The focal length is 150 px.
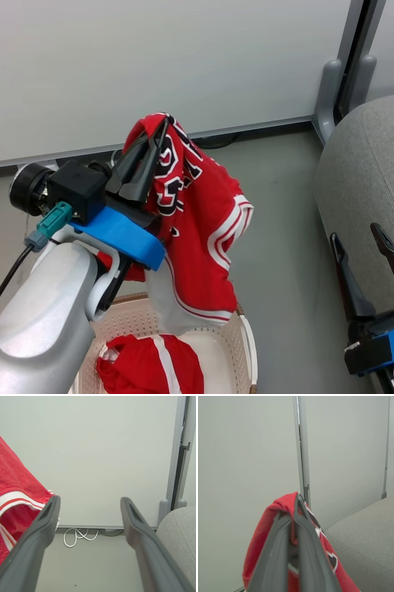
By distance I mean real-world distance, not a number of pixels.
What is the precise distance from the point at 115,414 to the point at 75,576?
2.295 ft

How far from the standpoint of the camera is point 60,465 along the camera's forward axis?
0.724 m

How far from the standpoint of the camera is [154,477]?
0.701 metres

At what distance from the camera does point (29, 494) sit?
18.4cm

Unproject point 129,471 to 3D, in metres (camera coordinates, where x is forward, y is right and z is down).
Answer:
(0.702, 0.140, -0.102)

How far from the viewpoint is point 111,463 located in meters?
0.695

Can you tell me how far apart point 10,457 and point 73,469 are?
0.553m

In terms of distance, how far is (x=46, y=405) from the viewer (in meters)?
0.619

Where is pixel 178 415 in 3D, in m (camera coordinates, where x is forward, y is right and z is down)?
(0.589, 0.309, -0.305)

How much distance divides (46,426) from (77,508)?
0.421m

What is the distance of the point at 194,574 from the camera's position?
0.931ft

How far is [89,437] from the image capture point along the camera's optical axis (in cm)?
65.7

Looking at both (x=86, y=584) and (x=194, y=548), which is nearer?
(x=194, y=548)

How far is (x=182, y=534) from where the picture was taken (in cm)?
37.8

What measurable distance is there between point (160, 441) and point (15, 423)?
63.6 centimetres

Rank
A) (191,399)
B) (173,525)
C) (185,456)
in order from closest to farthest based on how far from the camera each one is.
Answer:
(173,525) < (191,399) < (185,456)

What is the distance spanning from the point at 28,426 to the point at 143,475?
22.27 inches

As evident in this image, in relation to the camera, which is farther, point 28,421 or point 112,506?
point 112,506

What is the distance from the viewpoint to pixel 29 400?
2.027ft

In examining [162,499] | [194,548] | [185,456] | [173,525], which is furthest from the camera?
[162,499]

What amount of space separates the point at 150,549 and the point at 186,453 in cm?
69.8

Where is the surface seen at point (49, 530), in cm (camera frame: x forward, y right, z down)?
(8.4, -2.7, 2.0)
